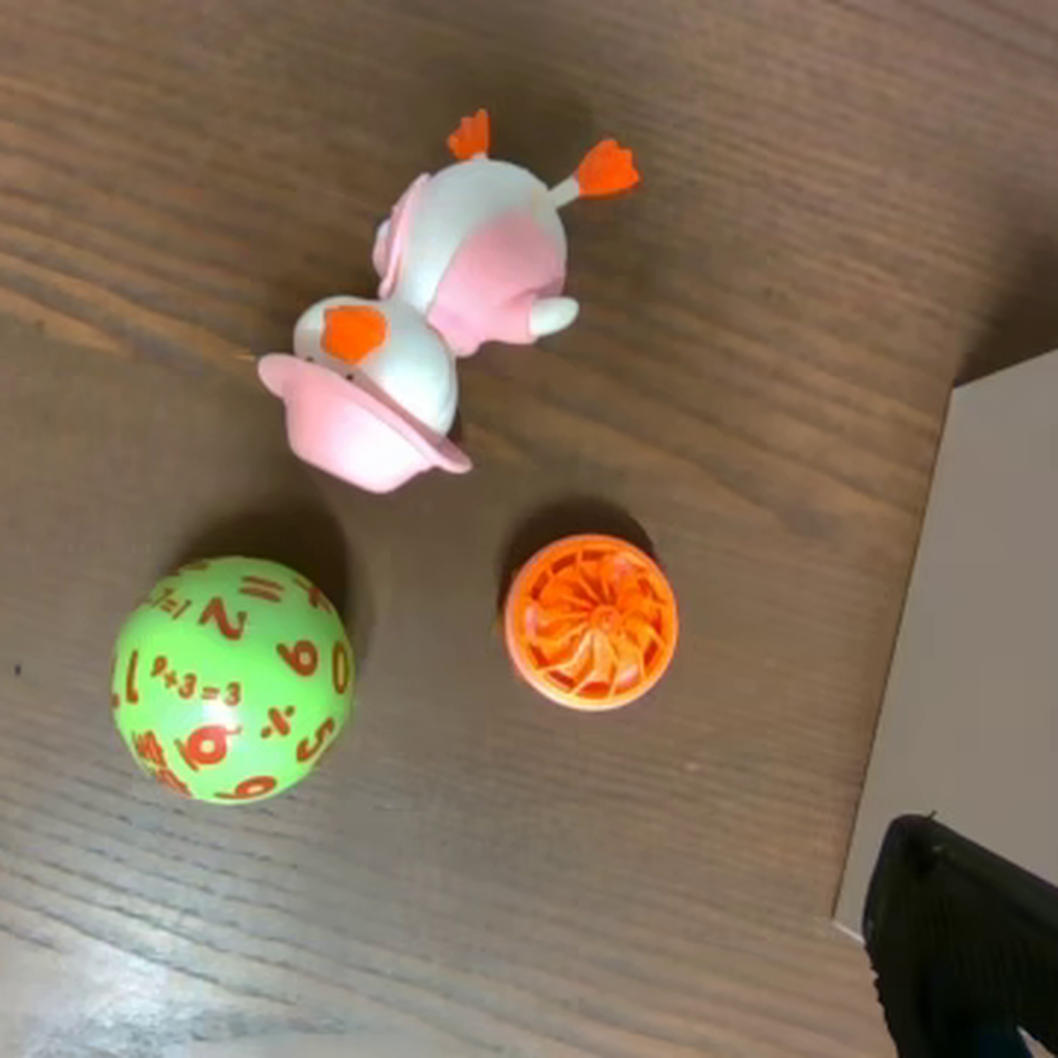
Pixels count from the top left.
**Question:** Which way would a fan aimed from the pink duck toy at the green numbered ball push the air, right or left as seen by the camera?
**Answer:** left

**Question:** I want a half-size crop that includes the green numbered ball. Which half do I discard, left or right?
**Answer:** right

